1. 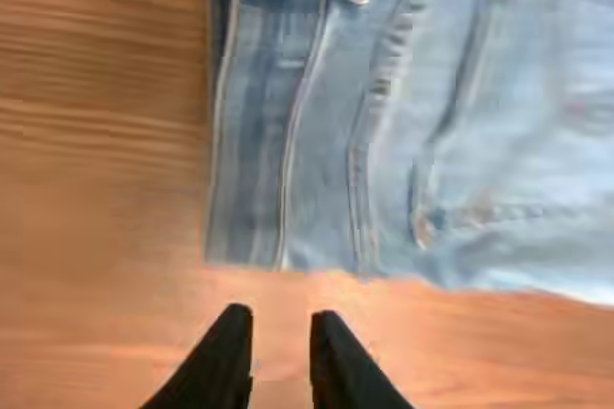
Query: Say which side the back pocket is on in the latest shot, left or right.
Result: right
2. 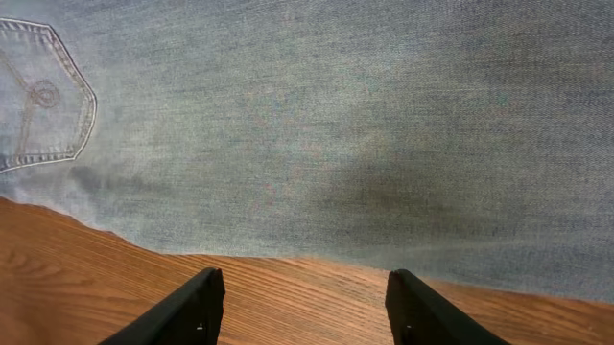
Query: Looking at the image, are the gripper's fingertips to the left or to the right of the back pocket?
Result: right
